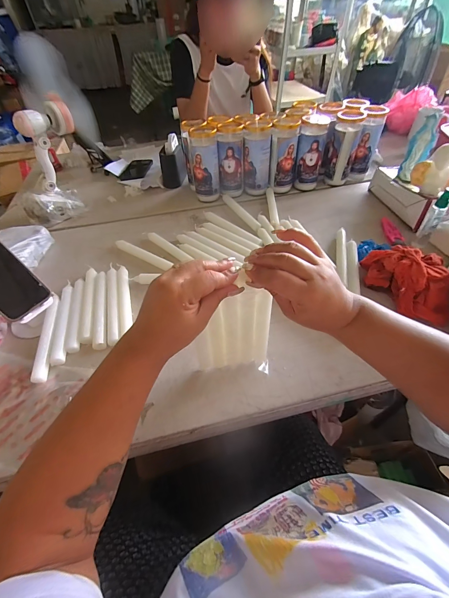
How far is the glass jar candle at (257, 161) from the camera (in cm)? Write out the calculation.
Edges: (258, 116), (255, 196)
Actual size ≈ 23.0 cm
Apparent size = √((258 − 255)² + (196 − 116)²) = 80 px
Focal length ≈ 280 px
Distance from the camera = focal length × actual size ÷ apparent size = 280 × 23.0 ÷ 80 = 80.5 cm
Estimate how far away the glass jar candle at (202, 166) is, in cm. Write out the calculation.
Edges: (201, 123), (207, 202)
Actual size ≈ 22.0 cm
Apparent size = √((207 − 201)² + (202 − 123)²) = 79 px
Distance from the camera = focal length × actual size ÷ apparent size = 280 × 22.0 ÷ 79 = 78.0 cm
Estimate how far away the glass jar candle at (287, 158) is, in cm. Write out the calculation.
Edges: (287, 115), (278, 193)
Actual size ≈ 22.2 cm
Apparent size = √((287 − 278)² + (193 − 115)²) = 79 px
Distance from the camera = focal length × actual size ÷ apparent size = 280 × 22.2 ÷ 79 = 78.7 cm
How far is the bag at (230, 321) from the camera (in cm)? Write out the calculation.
Edges: (264, 289), (212, 370)
Actual size ≈ 13.2 cm
Apparent size = √((264 − 212)² + (370 − 289)²) = 96 px
Distance from the camera = focal length × actual size ÷ apparent size = 280 × 13.2 ÷ 96 = 38.5 cm
